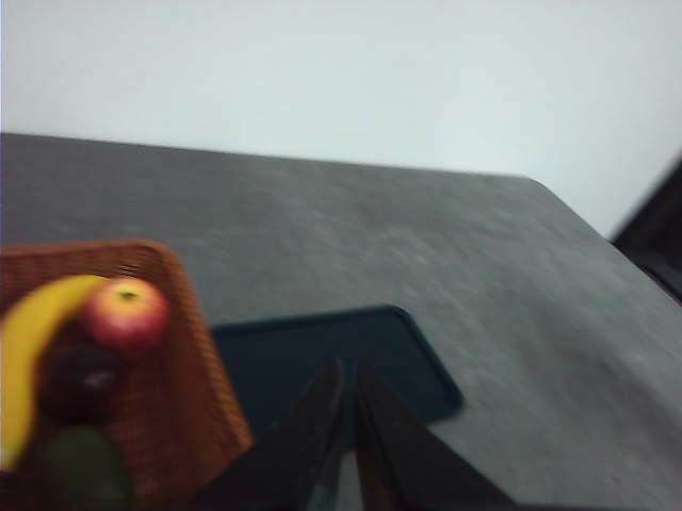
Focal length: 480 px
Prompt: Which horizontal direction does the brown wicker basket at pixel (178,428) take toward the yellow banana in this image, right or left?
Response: left

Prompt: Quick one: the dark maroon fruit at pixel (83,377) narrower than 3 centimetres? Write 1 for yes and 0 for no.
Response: 0

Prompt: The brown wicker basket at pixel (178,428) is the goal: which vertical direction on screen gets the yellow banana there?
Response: down

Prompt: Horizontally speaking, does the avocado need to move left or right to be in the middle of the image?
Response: right

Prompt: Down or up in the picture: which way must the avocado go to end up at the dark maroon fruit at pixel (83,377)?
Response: up

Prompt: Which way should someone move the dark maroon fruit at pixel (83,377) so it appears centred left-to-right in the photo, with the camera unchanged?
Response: right

